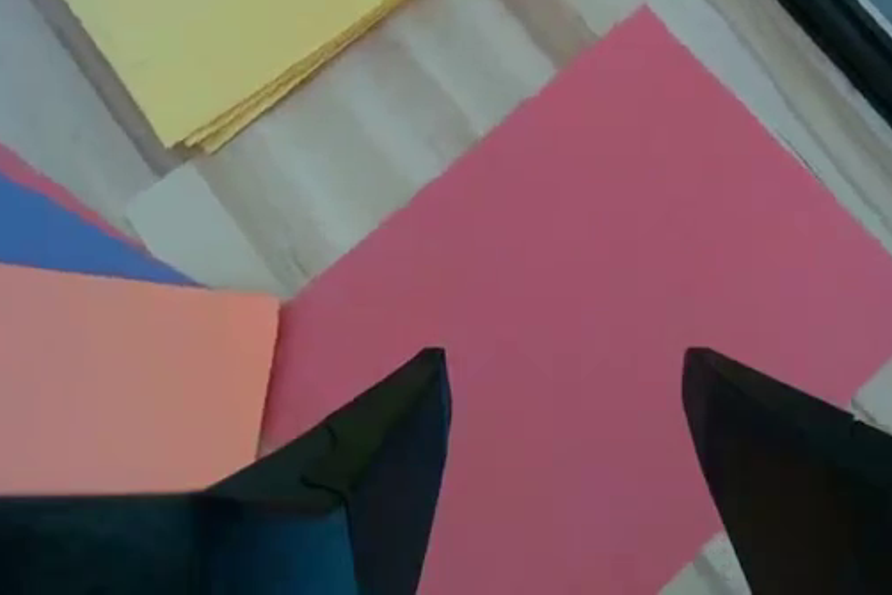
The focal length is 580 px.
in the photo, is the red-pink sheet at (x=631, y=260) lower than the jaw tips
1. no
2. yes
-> 1.
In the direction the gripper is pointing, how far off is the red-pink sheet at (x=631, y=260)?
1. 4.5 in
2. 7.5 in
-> 2.
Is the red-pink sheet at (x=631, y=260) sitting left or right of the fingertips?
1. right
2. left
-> 1.
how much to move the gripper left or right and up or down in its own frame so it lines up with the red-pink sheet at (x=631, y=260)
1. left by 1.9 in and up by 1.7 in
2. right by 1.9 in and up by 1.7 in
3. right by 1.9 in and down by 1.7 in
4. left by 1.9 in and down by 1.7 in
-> 3.
